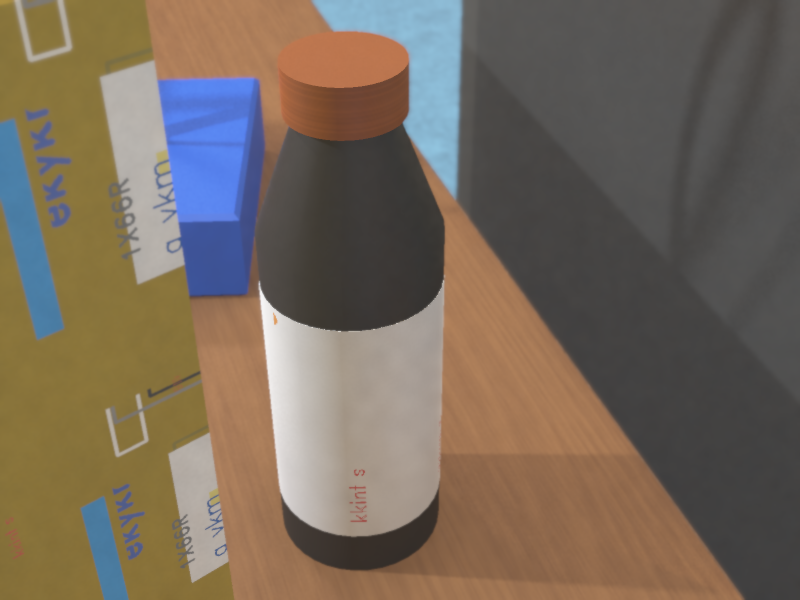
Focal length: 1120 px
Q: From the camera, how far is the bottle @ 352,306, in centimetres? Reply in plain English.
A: In this image, the depth of the bottle @ 352,306 is roughly 26.8 centimetres.
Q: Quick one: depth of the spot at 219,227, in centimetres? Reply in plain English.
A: The spot at 219,227 is at a depth of 41.2 centimetres.
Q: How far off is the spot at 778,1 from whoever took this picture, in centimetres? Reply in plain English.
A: The spot at 778,1 sits 46.6 centimetres from the camera.
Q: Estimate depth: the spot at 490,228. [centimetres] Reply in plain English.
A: From the lens, the spot at 490,228 is about 84.8 centimetres away.
